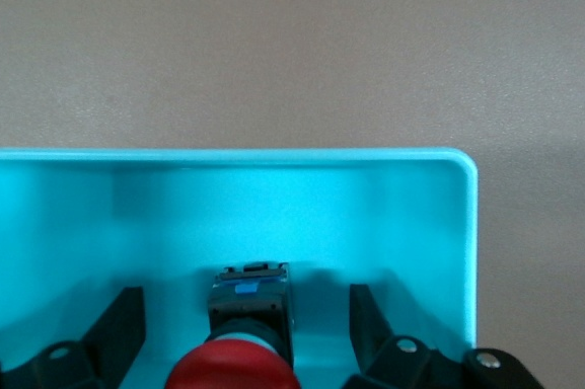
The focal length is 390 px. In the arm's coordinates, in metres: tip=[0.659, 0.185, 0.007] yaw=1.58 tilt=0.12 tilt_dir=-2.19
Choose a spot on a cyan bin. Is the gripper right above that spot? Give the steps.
Cyan bin: at (35, 218)
Spot straight below the gripper: (247, 298)
Offset right in the image: about -0.071 m
Offset up in the image: about 0.041 m
Image right, in the arm's axes = (cos(yaw), sin(yaw)) = (cos(1.58), sin(1.58)) = (-0.009, 1.000)
Image up, in the arm's axes = (-sin(yaw), cos(yaw)) = (-1.000, -0.009)
Move = offset right * image right + offset up * image up = -0.071 * (-0.009, 1.000) + 0.041 * (-1.000, -0.009) = (-0.040, -0.071) m
New position = tip + move = (0.659, 0.185) + (-0.040, -0.071) = (0.619, 0.114) m
Distance to move = sqrt((-0.040)^2 + (-0.071)^2) = 0.081 m
Lined up (within 0.02 m)? 0.081 >= 0.02, so no
